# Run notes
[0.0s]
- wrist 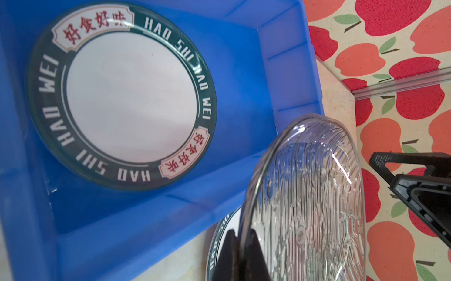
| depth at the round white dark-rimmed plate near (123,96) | 21.3 cm |
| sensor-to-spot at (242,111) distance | 33.5 cm |
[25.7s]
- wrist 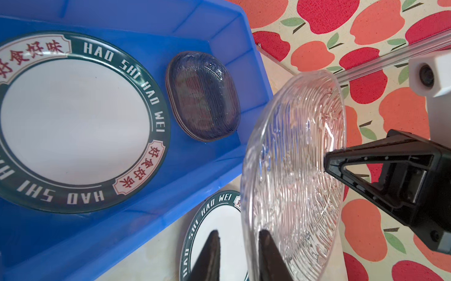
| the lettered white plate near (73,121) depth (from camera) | 22.5 cm |
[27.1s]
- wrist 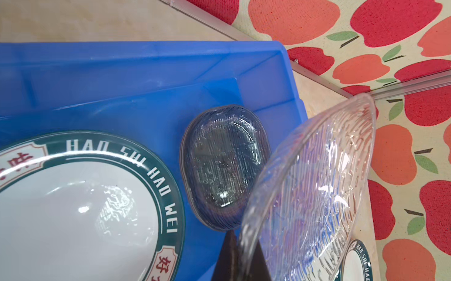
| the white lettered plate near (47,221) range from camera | 17.4 cm |
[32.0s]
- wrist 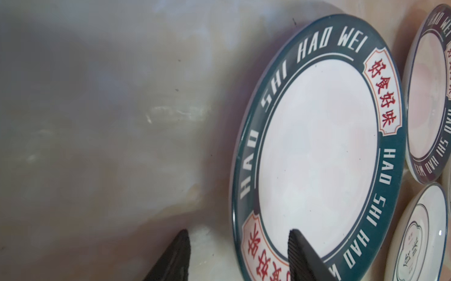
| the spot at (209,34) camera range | 9.3 cm |
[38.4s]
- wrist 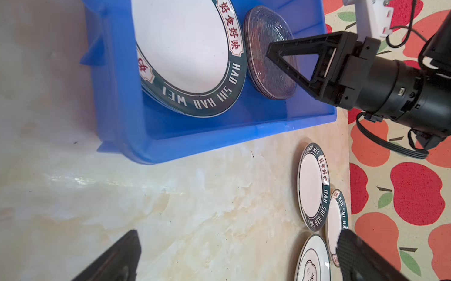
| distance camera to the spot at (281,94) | 34.7 cm |
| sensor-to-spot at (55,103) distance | 16.2 cm |
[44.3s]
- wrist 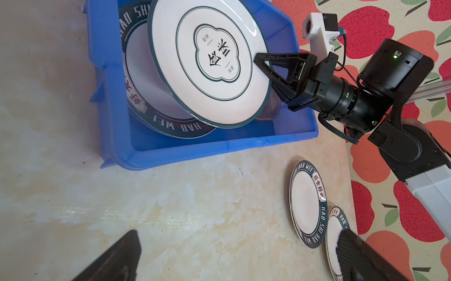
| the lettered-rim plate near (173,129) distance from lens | 25.8 cm |
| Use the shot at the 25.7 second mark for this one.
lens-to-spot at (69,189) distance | 21.1 cm |
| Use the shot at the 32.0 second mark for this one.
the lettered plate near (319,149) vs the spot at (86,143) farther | the lettered plate near (319,149) |
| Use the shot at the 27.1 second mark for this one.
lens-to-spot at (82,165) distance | 18.9 cm |
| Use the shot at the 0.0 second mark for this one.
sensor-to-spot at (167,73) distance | 24.5 cm |
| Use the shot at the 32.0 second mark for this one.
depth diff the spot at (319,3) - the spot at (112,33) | 4.9 cm |
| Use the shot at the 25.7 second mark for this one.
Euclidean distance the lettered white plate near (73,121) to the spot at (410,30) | 87.0 cm |
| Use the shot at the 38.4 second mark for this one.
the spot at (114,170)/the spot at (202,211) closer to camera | the spot at (114,170) |
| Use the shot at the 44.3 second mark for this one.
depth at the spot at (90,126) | 22.7 cm |
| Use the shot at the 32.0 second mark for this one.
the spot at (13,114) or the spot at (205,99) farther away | the spot at (205,99) |
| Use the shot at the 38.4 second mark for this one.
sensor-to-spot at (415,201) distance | 64.3 cm |
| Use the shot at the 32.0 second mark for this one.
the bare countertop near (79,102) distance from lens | 7.6 cm |
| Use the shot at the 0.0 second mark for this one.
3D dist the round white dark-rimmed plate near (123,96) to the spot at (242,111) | 18.0 cm |
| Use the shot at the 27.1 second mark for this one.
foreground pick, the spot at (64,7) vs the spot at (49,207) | the spot at (49,207) |
